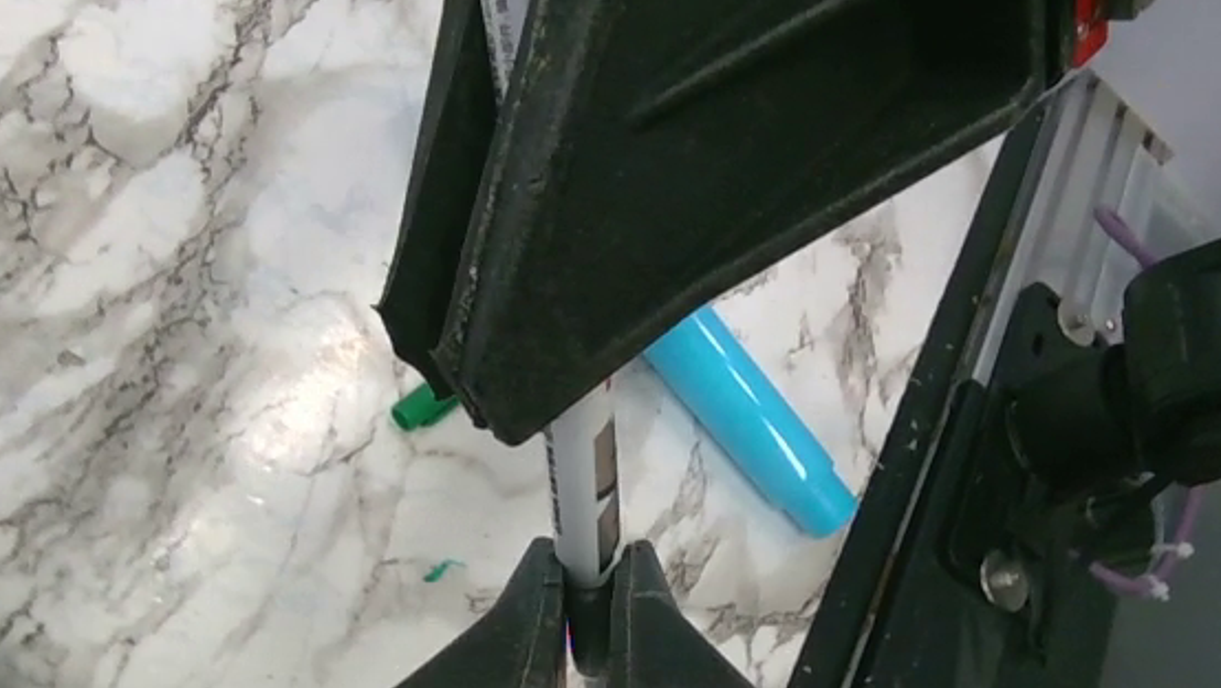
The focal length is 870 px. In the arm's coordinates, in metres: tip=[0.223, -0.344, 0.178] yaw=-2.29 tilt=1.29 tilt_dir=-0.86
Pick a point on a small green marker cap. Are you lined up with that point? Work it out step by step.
Small green marker cap: at (415, 413)
Going straight down, the gripper lands at: (399, 671)
Gap right in the picture ≈ -0.005 m
Gap up in the picture ≈ 0.087 m
Picture right, in the arm's axes = (cos(yaw), sin(yaw)) = (cos(-2.29), sin(-2.29)) = (-0.659, -0.752)
Picture up, in the arm's axes = (-sin(yaw), cos(yaw)) = (0.752, -0.659)
Move = gap right × picture right + gap up × picture up = -0.005 × (-0.659, -0.752) + 0.087 × (0.752, -0.659) = (0.069, -0.054) m
Target = tip + move = (0.223, -0.344) + (0.069, -0.054) = (0.292, -0.398) m
Distance to move = √(0.069² + (-0.054)²) = 0.088 m
Lined up (within 0.02 m)? 0.088 ≥ 0.02, so no
